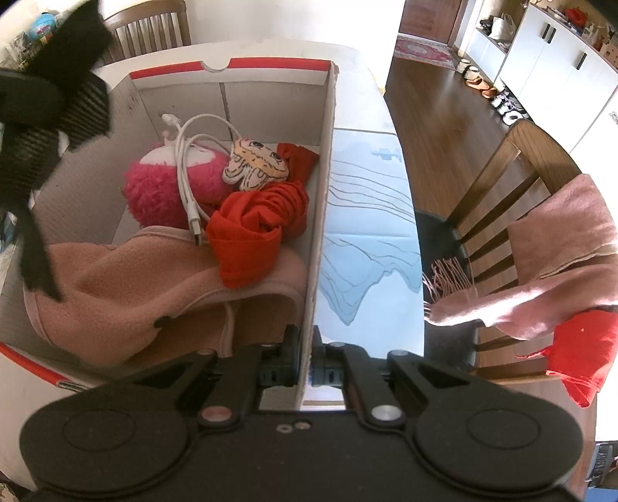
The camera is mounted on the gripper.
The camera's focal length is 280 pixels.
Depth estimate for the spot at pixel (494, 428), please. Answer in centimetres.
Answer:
4.3 centimetres from the camera.
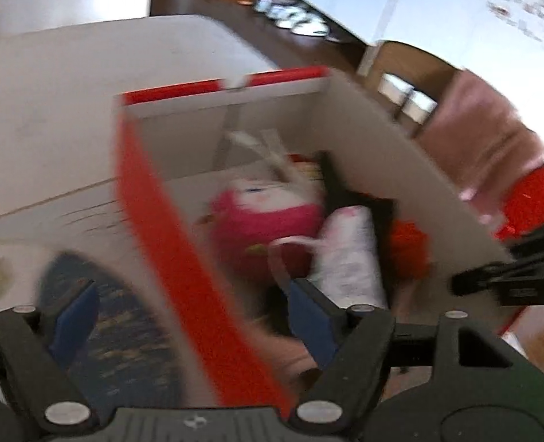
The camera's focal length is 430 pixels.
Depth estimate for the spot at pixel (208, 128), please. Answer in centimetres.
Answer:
35.3 centimetres from the camera.
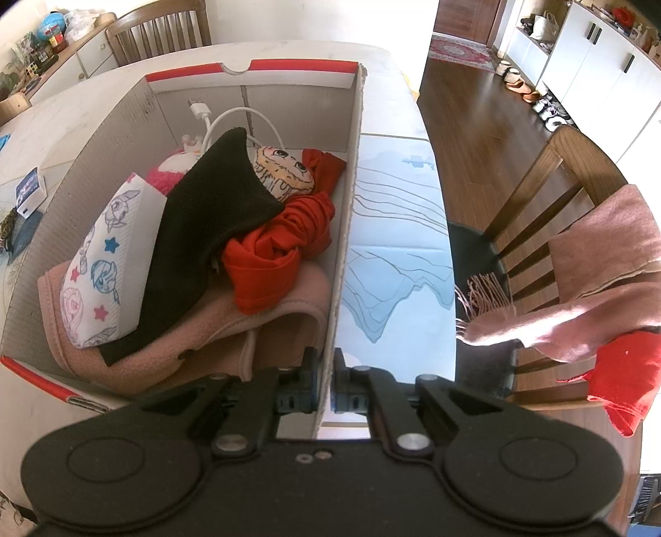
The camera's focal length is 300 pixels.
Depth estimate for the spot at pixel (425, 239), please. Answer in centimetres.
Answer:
25.9 centimetres from the camera.
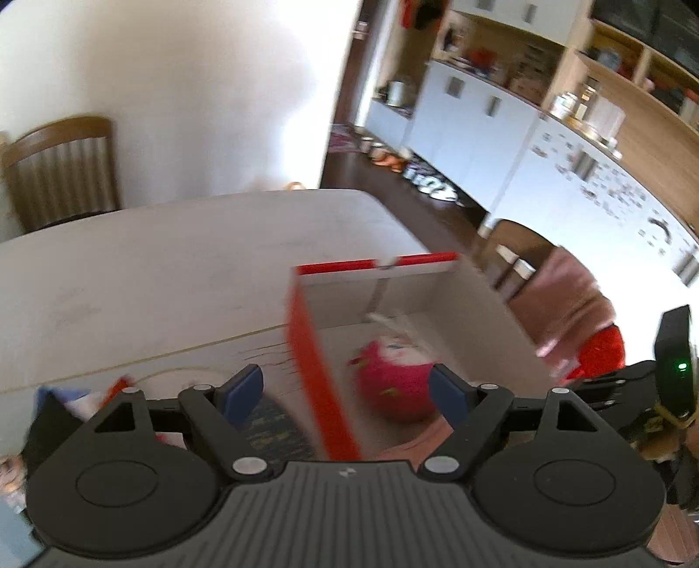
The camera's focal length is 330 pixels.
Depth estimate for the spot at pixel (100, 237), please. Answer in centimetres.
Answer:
39.5 centimetres from the camera.
